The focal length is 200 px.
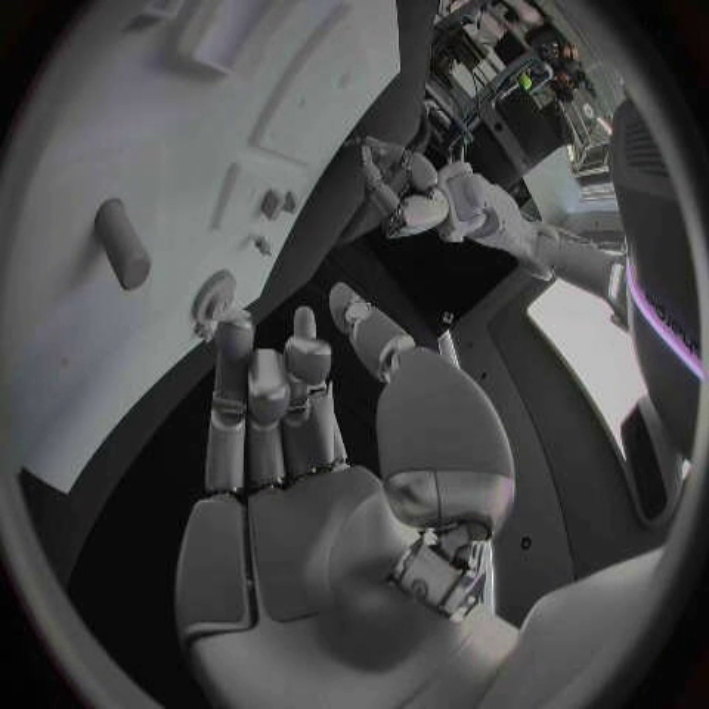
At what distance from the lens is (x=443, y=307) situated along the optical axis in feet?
10.029

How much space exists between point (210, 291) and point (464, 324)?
3.366 m

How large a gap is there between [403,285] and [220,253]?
3155mm

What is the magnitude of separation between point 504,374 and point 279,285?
249.3cm

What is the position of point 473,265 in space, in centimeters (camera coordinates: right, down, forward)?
(198.3, -113.8, 272.7)

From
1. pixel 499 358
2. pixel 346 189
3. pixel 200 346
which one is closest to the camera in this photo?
pixel 200 346

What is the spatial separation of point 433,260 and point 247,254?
10.384ft

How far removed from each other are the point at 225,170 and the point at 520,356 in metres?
2.723

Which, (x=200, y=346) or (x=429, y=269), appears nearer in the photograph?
(x=200, y=346)

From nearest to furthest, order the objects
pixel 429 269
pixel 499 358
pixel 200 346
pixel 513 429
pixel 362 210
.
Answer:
pixel 200 346, pixel 362 210, pixel 513 429, pixel 499 358, pixel 429 269

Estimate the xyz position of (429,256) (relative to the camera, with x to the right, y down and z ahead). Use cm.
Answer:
(123.0, -121.4, 282.4)

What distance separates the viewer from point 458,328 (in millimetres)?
2934

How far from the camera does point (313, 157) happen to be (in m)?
0.190

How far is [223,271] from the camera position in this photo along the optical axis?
193mm

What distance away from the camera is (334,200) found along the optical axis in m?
0.368

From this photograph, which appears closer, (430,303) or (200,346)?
(200,346)

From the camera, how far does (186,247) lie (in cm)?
12.2

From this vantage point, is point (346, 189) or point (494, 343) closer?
point (346, 189)

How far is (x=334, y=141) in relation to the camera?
0.196 metres

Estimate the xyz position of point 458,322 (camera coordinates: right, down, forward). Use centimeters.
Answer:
(179.5, -40.8, 299.7)

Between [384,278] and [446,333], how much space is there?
49.98 inches

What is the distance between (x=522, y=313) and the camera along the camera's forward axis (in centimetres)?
206.3

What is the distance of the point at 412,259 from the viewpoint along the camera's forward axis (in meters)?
2.890
